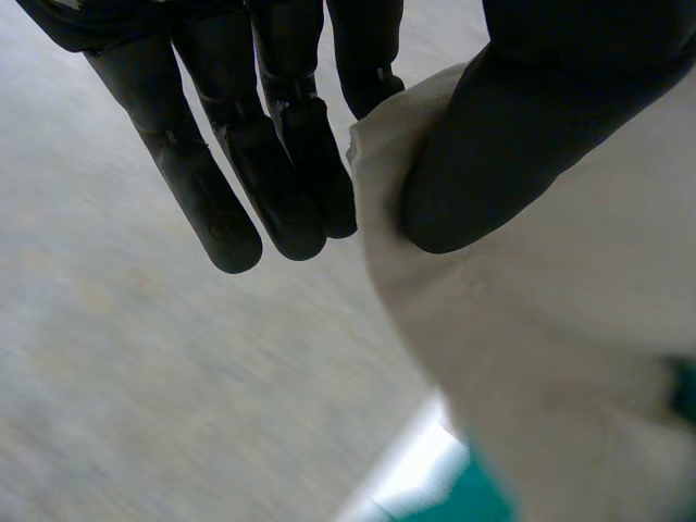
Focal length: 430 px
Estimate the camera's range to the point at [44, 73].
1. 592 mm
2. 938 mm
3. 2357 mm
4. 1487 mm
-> 1
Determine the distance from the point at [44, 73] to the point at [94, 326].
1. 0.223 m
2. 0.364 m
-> 2
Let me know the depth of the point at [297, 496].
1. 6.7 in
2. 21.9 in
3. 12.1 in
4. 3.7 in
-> 2
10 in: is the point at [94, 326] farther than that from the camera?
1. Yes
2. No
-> 1
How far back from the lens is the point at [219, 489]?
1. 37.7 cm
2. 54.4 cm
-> 2
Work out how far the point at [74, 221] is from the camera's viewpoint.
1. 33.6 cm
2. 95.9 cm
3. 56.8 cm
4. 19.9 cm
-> 3
